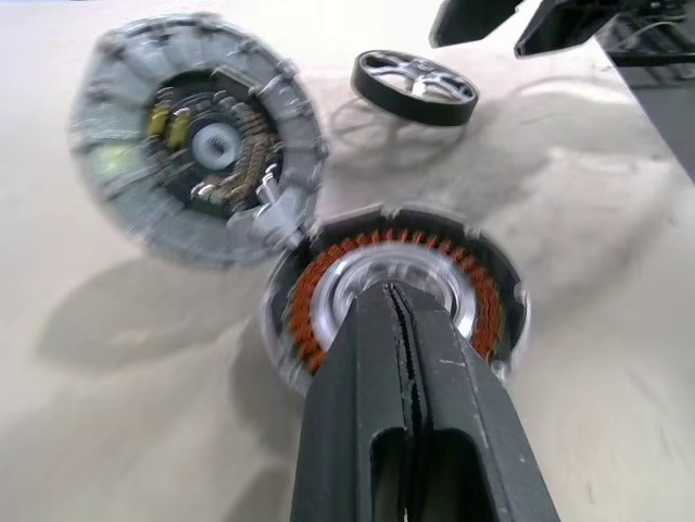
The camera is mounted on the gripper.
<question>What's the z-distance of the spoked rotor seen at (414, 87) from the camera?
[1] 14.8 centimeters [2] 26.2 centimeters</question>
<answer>2</answer>
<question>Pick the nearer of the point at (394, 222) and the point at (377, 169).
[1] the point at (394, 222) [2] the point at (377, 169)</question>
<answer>1</answer>
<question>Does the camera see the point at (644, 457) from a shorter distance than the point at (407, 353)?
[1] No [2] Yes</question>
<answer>1</answer>
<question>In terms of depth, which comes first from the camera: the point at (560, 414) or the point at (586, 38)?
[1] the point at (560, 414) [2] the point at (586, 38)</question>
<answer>1</answer>
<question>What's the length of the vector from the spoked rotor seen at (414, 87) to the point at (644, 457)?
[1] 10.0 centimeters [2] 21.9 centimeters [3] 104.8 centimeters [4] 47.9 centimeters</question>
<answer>2</answer>
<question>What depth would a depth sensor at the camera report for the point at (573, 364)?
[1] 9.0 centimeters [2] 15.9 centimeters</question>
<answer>2</answer>
